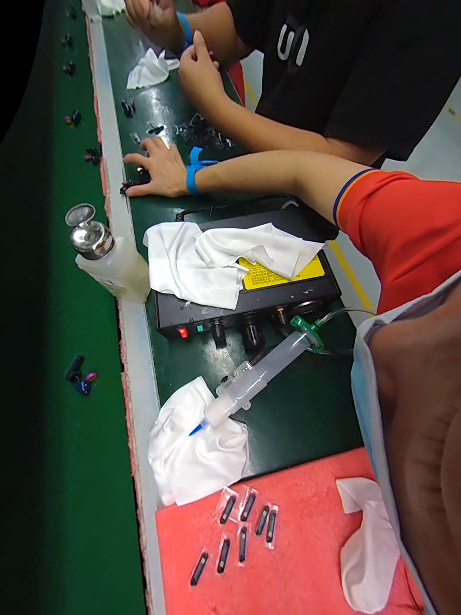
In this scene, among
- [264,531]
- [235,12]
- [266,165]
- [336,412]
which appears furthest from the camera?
[235,12]

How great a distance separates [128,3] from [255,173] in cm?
38.4

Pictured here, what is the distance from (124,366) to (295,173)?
13.61 inches

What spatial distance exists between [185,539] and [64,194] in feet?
2.264

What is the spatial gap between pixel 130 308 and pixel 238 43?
70.1cm

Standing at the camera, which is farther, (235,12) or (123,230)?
(235,12)

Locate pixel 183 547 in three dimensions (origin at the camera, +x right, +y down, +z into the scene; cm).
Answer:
(-5.0, 25.5, 23.1)

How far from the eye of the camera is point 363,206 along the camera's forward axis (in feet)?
0.706

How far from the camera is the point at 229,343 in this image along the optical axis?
0.317 metres

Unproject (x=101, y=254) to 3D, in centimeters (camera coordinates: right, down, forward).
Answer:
(-14.6, -6.0, 24.7)

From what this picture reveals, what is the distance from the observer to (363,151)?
14.21 inches

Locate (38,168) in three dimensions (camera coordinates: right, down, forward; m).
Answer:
(-0.597, -0.432, 0.679)

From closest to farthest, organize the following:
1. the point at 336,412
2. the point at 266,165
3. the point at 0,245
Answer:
the point at 266,165 < the point at 336,412 < the point at 0,245

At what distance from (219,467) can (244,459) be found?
31 millimetres

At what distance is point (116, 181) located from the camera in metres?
0.431

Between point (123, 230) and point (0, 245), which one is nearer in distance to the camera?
point (123, 230)

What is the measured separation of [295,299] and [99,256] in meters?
0.238

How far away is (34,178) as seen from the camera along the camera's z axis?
0.683 meters

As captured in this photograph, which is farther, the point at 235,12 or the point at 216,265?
the point at 235,12

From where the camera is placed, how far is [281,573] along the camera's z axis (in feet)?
0.736

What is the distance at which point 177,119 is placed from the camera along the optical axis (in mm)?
479

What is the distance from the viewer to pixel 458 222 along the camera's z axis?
0.482 feet

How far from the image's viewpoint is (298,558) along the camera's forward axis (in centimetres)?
22.9
